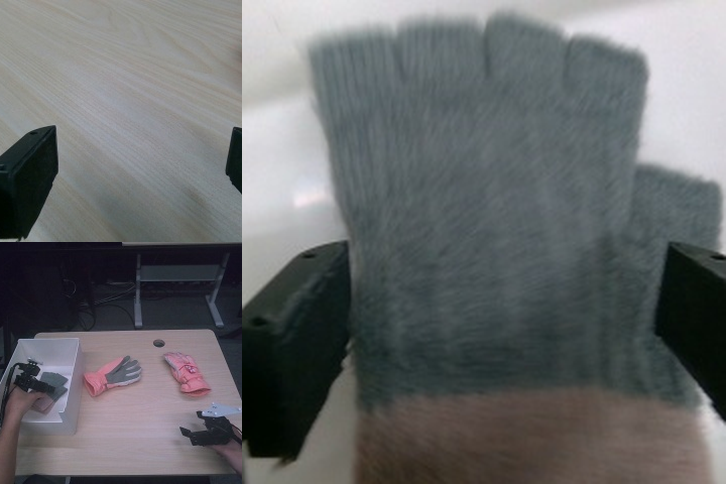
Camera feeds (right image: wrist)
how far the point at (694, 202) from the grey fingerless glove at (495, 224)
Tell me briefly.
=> I get 6.4 cm.
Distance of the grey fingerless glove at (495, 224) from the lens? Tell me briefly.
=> Depth: 10.9 cm.
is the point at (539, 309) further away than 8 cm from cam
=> Yes
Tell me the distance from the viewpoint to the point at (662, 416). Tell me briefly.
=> Estimated at 10.1 cm.
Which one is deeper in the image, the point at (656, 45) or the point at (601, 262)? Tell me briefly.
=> The point at (656, 45) is deeper.
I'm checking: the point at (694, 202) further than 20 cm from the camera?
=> No
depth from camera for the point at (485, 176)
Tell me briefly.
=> It's about 11.3 cm away.
